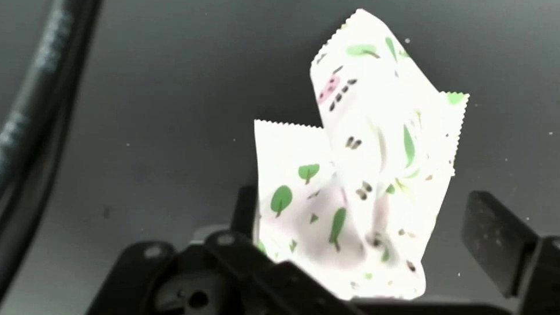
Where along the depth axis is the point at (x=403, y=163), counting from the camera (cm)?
I'd estimate 17.4 cm.

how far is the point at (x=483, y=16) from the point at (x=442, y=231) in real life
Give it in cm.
Around 13.4 cm.

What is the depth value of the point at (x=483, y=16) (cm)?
It's about 21.9 cm away.

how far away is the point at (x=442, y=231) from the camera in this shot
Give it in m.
Somewhere near 0.274 m.

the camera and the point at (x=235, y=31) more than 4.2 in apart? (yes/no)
Yes.

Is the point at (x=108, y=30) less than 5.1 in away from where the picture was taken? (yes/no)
No.

